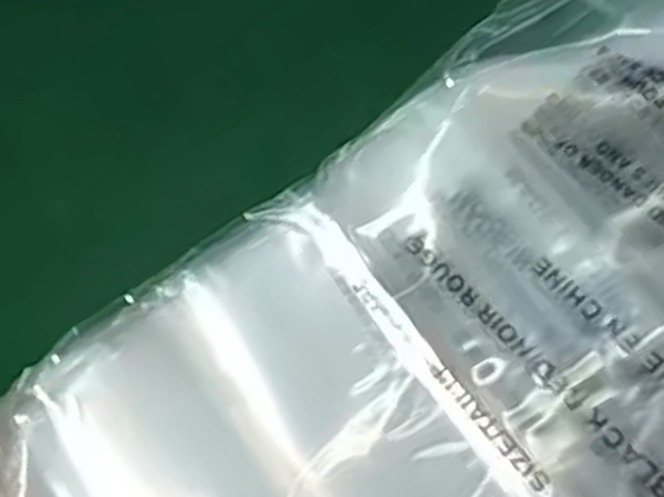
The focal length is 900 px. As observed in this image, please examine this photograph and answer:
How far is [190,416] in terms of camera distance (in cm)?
34.9

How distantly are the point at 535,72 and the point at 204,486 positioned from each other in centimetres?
19.9

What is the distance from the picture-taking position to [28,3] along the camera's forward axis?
33.38 inches

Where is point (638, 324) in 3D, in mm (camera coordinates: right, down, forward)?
(104, 24, 336)

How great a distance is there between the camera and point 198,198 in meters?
0.922

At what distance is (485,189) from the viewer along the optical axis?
35.9cm

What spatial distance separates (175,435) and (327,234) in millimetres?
97

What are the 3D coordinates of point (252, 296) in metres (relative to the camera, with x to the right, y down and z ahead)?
(-0.032, 0.018, 0.359)

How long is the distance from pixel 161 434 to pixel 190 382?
2.2 cm

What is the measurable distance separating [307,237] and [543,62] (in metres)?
0.114

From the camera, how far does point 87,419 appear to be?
34.9 centimetres

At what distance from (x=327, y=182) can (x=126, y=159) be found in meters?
0.576

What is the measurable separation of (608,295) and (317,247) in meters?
0.107

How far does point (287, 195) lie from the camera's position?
0.375 meters

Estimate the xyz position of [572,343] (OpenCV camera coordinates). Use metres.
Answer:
(0.083, 0.031, 0.340)

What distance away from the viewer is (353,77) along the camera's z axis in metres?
0.927

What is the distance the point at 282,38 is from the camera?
3.018 ft

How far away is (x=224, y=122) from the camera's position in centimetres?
92.4
